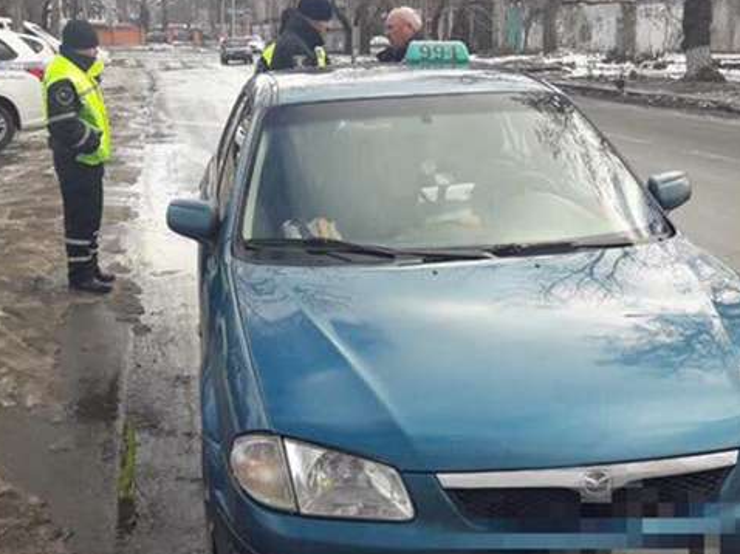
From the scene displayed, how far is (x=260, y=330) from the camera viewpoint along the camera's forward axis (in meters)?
3.23

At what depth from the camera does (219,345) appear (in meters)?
3.40

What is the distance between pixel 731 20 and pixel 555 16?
44.8 ft

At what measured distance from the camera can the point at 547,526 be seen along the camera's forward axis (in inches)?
102

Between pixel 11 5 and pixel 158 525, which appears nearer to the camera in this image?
pixel 158 525

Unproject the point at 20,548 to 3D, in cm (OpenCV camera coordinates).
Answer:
(-119, 92, 375)

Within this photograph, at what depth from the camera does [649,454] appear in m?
2.64

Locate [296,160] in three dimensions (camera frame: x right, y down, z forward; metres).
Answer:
(-0.28, -0.44, 4.29)

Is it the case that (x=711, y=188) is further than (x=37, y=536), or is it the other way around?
(x=711, y=188)

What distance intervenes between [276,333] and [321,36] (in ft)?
19.5

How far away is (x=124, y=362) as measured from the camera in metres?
5.90

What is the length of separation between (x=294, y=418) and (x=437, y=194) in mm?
1614

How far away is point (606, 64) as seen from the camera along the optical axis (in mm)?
46289

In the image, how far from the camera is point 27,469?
4.44 meters

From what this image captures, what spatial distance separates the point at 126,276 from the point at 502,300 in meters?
5.12

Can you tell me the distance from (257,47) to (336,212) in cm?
5259

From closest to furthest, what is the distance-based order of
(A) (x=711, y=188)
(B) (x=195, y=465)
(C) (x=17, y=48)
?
(B) (x=195, y=465), (A) (x=711, y=188), (C) (x=17, y=48)

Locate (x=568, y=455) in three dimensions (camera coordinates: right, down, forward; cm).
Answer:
(46, 42, 262)

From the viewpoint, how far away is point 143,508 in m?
4.11

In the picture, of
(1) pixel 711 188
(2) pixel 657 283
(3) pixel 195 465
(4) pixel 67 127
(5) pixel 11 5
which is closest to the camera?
(2) pixel 657 283

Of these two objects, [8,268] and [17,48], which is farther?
[17,48]

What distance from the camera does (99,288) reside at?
7420mm

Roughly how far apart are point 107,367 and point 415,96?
2297 millimetres
